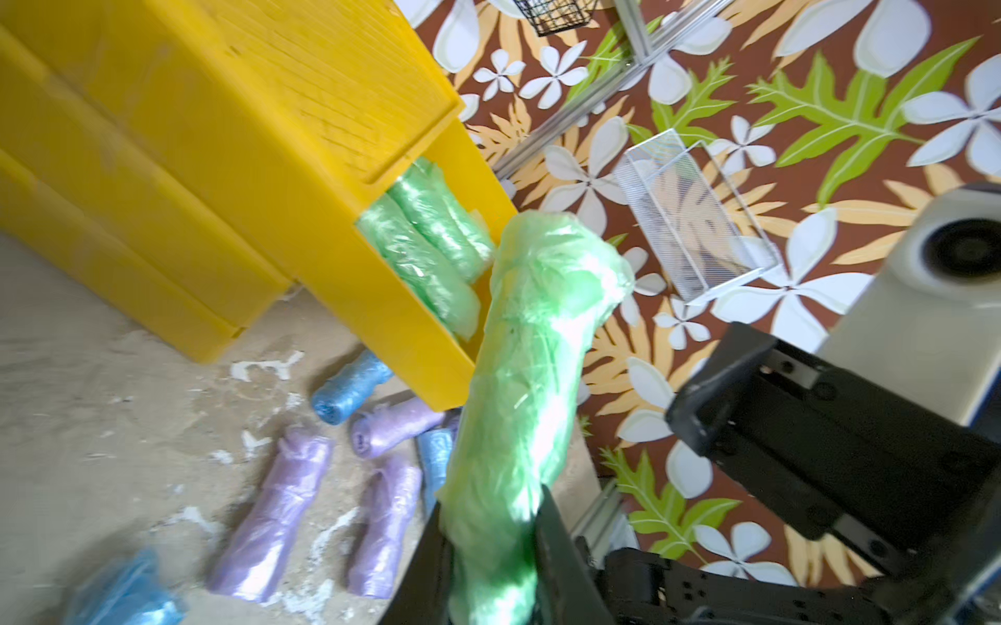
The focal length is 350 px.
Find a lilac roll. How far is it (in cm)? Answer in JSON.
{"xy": [248, 571], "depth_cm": 23.0}
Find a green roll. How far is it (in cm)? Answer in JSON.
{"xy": [561, 280], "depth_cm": 10.3}
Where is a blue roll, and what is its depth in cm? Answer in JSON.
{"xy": [345, 391], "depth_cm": 32.0}
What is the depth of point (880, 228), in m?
0.53
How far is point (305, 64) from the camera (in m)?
0.17
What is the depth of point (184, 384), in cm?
26.2
